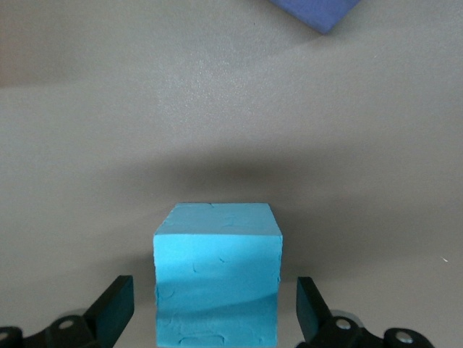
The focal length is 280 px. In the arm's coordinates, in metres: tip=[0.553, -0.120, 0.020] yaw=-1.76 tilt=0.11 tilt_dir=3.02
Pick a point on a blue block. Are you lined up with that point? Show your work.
Blue block: at (216, 279)
Where the gripper would land: (216, 283)
Error right in the picture ~ 0.002 m
Error up in the picture ~ 0.020 m
Picture right, in the arm's axes = (cos(yaw), sin(yaw)) = (cos(-1.76), sin(-1.76)) = (-0.188, -0.982)
Picture up, in the arm's axes = (-sin(yaw), cos(yaw)) = (0.982, -0.188)
Move = error right * picture right + error up * picture up = 0.002 * (-0.188, -0.982) + 0.020 * (0.982, -0.188) = (0.019, -0.006) m
Target = tip + move = (0.553, -0.120) + (0.019, -0.006) = (0.572, -0.126) m
Length of the move = sqrt(0.019**2 + (-0.006)**2) = 0.01992 m
Lined up (within 0.02 m)? 0.01992 < 0.02, so yes
